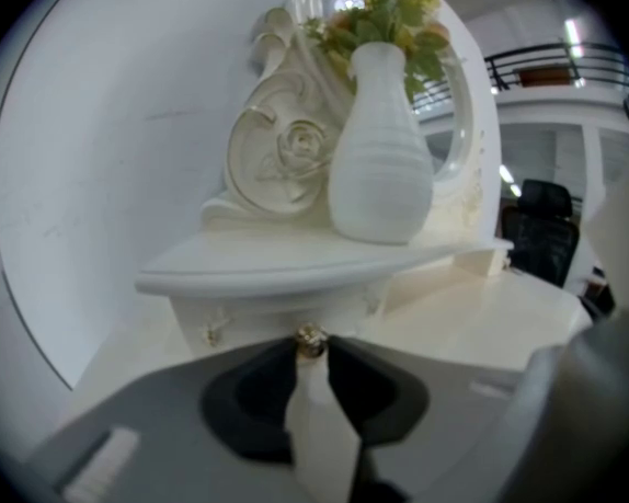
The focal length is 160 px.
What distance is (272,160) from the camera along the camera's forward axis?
16.6cm

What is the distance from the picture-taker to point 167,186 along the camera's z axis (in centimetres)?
16.2

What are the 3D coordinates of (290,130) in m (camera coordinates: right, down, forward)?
(-0.025, -0.135, 0.161)

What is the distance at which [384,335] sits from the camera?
0.156m

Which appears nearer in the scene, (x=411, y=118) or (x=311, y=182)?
(x=411, y=118)

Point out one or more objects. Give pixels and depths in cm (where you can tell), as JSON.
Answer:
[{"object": "drawer", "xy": [270, 319]}, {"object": "vase", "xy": [379, 174], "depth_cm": 11.2}, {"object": "shelf", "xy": [237, 275], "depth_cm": 6.8}]

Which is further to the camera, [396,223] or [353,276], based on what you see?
[396,223]

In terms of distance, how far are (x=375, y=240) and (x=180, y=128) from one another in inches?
10.56

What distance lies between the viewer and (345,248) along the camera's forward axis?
12.3cm

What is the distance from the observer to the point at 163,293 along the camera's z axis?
0.197ft

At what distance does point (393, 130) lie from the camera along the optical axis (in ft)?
0.339

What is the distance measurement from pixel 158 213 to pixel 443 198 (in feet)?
1.633

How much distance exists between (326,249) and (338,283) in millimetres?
37

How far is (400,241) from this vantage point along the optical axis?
0.134 m

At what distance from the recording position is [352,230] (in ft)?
0.464

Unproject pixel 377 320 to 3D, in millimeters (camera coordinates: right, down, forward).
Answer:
(59, 64, 143)

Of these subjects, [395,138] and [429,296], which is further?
[429,296]

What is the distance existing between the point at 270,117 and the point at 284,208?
109 mm
